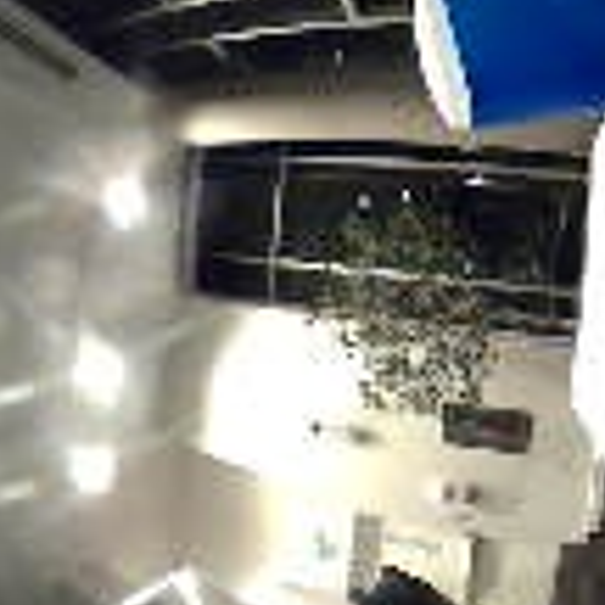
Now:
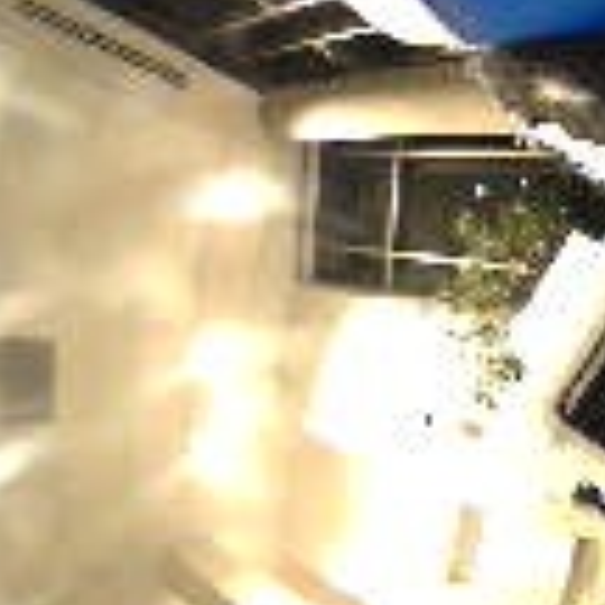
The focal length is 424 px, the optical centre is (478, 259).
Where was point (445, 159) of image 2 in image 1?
[330, 166]
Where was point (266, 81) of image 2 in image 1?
[154, 78]
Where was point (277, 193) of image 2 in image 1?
[160, 195]
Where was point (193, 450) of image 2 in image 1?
[73, 465]
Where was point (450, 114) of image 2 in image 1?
[340, 121]
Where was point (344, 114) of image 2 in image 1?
[232, 117]
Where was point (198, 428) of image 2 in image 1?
[81, 445]
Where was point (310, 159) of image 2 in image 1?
[193, 162]
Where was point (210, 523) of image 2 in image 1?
[93, 541]
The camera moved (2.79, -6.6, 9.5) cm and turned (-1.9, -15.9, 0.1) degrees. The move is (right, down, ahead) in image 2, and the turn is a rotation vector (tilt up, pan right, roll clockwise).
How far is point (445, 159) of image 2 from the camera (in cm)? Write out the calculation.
Match in image 1: (330, 166)
Lens distortion: small
With the camera's turn undone = (330, 166) rotated by (1.9, 15.9, -0.1) degrees = (452, 157)
Disparity in x = 452 − 445 = 7 px, too small to triangulate
Depth by eye ≈ 405.6 cm
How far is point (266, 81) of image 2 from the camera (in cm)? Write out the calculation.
Match in image 1: (154, 78)
Lens distortion: too large to triangulate
Depth by eye ≈ 363.3 cm
